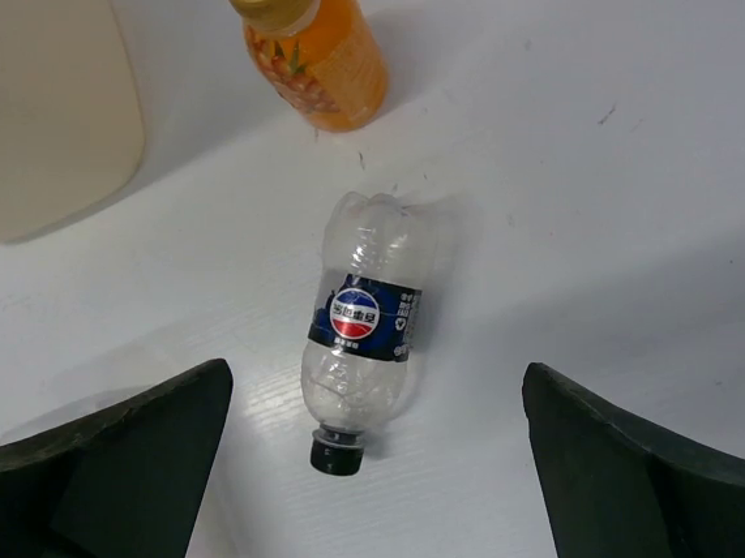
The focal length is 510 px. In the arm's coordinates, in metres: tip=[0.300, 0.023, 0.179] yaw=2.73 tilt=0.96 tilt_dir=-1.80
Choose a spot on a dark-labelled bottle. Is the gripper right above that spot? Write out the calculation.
Dark-labelled bottle: pixel (363, 326)
Where the gripper would land: (455, 359)
Error right in the image ≈ -0.040 m
Error up in the image ≈ 0.019 m
Image right, in the arm's axes = (cos(yaw), sin(yaw)) = (cos(2.73), sin(2.73)) = (-0.916, 0.400)
Image up, in the arm's axes = (-sin(yaw), cos(yaw)) = (-0.400, -0.916)
Move = error right · image right + error up · image up = -0.040 · (-0.916, 0.400) + 0.019 · (-0.400, -0.916) = (0.029, -0.033) m
New position = tip + move = (0.300, 0.023) + (0.029, -0.033) = (0.329, -0.010) m
Length of the move = √(0.029² + (-0.033)²) = 0.044 m
Lined up (within 0.02 m)? 0.044 ≥ 0.02, so no
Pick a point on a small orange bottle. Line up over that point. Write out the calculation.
Small orange bottle: pixel (317, 52)
Where the gripper would land: (455, 359)
Error right in the image ≈ -0.053 m
Error up in the image ≈ 0.149 m
Image right, in the arm's axes = (cos(yaw), sin(yaw)) = (cos(2.73), sin(2.73)) = (-0.916, 0.400)
Image up, in the arm's axes = (-sin(yaw), cos(yaw)) = (-0.400, -0.916)
Move = error right · image right + error up · image up = -0.053 · (-0.916, 0.400) + 0.149 · (-0.400, -0.916) = (-0.011, -0.158) m
New position = tip + move = (0.300, 0.023) + (-0.011, -0.158) = (0.289, -0.135) m
Length of the move = √((-0.011)² + (-0.158)²) = 0.158 m
Lined up to begin with (within 0.02 m)? 0.158 ≥ 0.02, so no
